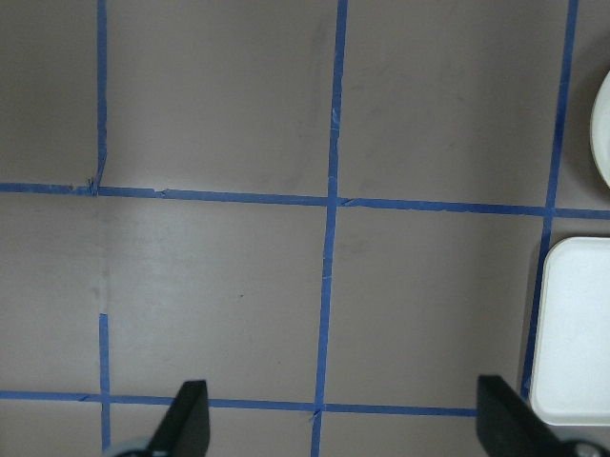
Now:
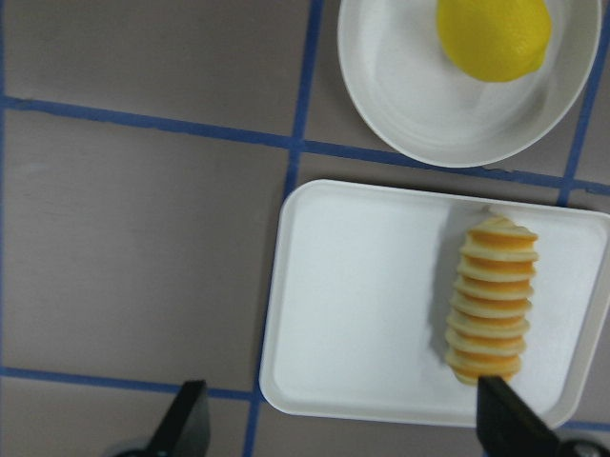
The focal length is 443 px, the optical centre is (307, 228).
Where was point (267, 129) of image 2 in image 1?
[527, 203]
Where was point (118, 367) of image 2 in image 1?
[412, 399]
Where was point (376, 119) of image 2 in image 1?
out of view
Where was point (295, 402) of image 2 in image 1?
[553, 417]
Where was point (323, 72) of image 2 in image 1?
[568, 158]
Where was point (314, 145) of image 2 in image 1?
[562, 211]
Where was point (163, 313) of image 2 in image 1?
[448, 351]
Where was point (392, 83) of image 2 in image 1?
out of view
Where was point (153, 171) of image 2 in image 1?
[443, 242]
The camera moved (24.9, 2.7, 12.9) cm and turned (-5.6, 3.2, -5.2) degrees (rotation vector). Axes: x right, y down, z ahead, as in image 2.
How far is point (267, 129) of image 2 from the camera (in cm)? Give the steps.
Same point in image 1: (527, 203)
Lens distortion: small
Without the rotation = (527, 203) rotated by (5.6, -3.2, 5.2) degrees = (502, 179)
Shift in x = 502 - 267 = 235 px
Pixels from centre = 502 - 307 = 195 px
Depth = (focal length * move right - pixels from centre * move ahead) / shift = (443 * 24.9 - 195 * 12.9) / 235 = (11030.7 - 2515.5) / 235 = 8515.2 / 235 = 36.2 cm
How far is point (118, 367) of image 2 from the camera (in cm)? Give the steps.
Same point in image 1: (412, 399)
Lens distortion: small
Without the rotation = (412, 399) rotated by (5.6, -3.2, 5.2) degrees = (370, 357)
Shift in x = 370 - 118 = 252 px
Pixels from centre = 370 - 307 = 63 px
Depth = (focal length * move right - pixels from centre * move ahead) / shift = (443 * 24.9 - 63 * 12.9) / 252 = (11030.7 - 812.7) / 252 = 10218 / 252 = 40.5 cm
